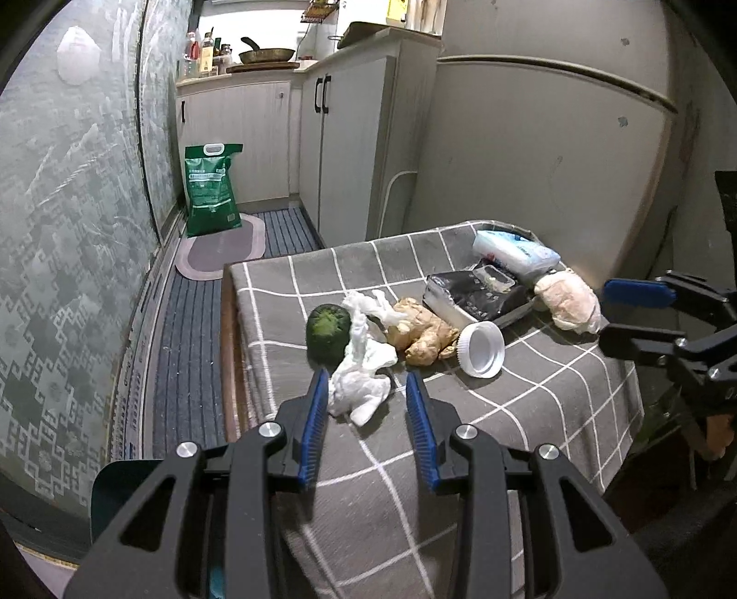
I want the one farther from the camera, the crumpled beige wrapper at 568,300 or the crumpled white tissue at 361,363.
I think the crumpled beige wrapper.
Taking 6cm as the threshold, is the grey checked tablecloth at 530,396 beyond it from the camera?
yes
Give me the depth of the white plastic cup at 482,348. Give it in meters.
I'd estimate 0.148m.
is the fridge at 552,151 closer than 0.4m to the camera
yes
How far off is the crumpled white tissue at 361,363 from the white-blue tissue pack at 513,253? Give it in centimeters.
That's roughly 13.6cm.
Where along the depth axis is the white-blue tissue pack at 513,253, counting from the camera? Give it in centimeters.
It's roughly 18.1cm from the lens.
